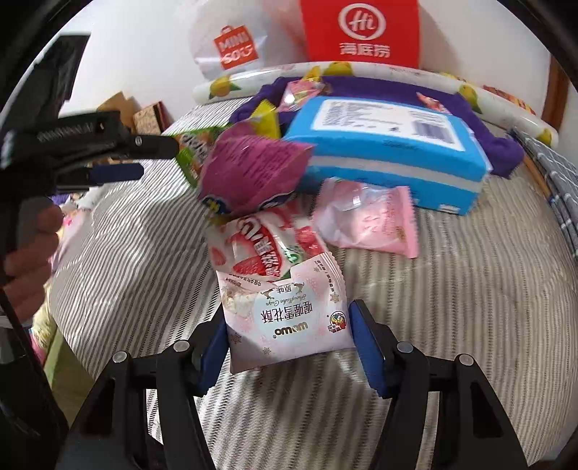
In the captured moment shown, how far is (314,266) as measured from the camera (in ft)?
0.366

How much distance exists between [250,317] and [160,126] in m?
0.855

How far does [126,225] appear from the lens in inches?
8.20

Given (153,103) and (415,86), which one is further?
(153,103)

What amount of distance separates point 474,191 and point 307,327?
15.7 centimetres

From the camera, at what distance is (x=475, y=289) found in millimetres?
116

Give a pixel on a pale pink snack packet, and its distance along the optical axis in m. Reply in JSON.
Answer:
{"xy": [285, 317], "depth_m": 0.095}

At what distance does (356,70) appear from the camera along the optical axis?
0.293 meters

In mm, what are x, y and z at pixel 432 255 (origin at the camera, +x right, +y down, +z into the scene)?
(99, 7, 136)

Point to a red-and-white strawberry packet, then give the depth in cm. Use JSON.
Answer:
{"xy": [267, 246], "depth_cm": 12.5}

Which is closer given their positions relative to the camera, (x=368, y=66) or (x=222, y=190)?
(x=222, y=190)

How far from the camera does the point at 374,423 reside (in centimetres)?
8.6

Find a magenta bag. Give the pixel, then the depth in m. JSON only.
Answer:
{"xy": [250, 174], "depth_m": 0.132}

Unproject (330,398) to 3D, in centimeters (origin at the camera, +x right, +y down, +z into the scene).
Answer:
(2.0, 8.3, 9.9)

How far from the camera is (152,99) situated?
572 mm

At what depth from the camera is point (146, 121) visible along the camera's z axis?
604mm

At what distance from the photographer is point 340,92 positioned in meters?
0.322

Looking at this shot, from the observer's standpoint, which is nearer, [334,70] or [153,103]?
[334,70]

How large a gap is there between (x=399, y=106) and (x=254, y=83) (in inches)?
13.09

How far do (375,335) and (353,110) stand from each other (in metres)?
0.165
